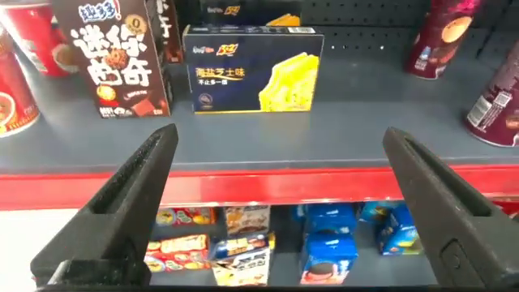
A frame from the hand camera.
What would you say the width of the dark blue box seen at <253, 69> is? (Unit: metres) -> 0.103 metres
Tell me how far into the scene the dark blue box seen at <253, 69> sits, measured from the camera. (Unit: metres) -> 0.318 metres
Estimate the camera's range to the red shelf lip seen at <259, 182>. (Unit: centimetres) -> 28.8 centimetres
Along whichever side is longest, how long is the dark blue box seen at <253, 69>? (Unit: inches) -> 6.2 inches
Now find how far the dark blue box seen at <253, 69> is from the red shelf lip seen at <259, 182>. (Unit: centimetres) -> 13.4 centimetres
